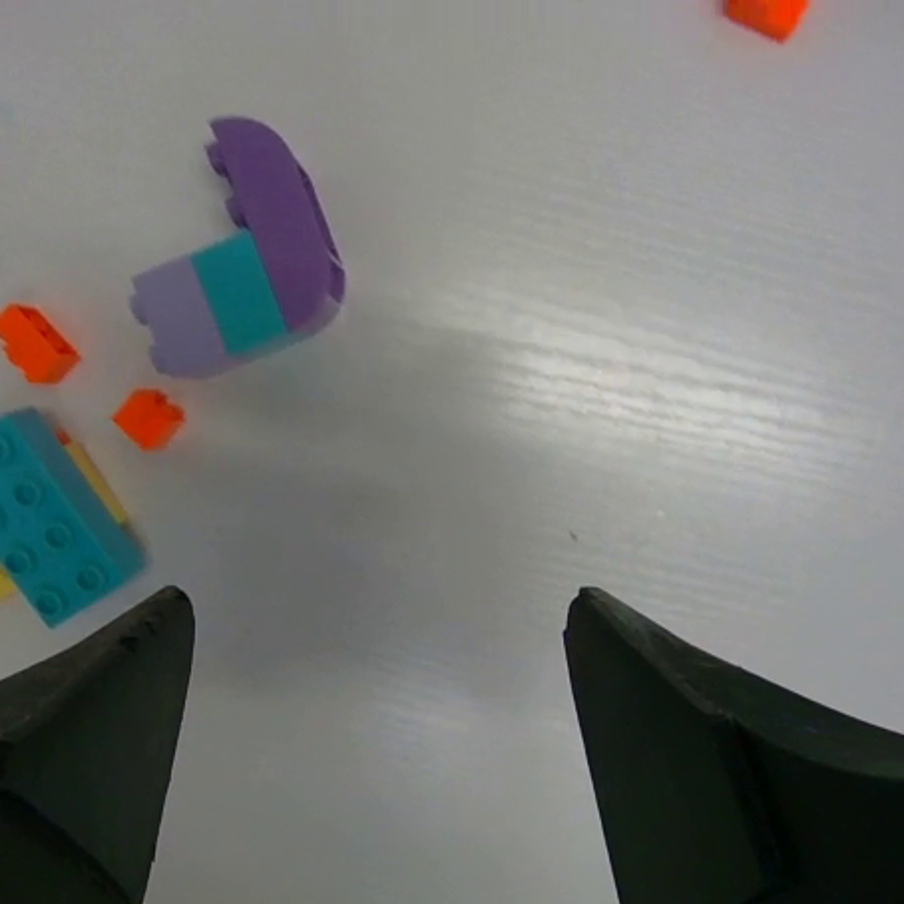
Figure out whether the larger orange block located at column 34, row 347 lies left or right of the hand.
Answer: Left
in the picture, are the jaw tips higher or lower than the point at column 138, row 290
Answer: Lower
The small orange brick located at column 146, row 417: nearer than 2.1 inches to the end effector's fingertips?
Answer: No
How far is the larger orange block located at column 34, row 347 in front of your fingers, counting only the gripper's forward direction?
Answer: Around 5 inches
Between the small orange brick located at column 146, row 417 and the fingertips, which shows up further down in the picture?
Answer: The fingertips
